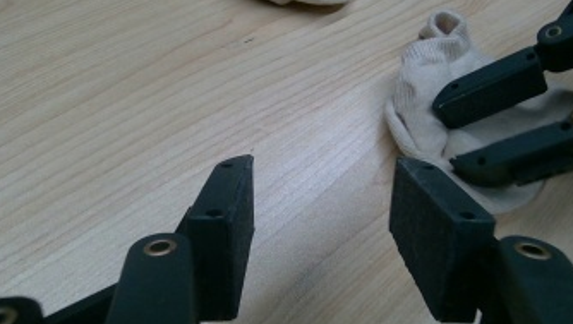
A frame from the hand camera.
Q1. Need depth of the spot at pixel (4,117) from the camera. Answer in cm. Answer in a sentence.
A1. The spot at pixel (4,117) lies at roughly 17.1 cm from the camera.

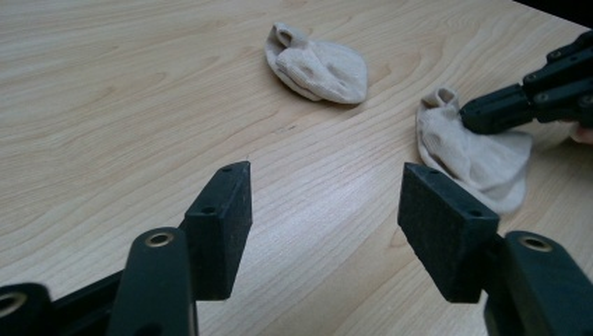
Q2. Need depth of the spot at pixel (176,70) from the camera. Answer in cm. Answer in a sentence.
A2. The spot at pixel (176,70) lies at roughly 26.2 cm from the camera.

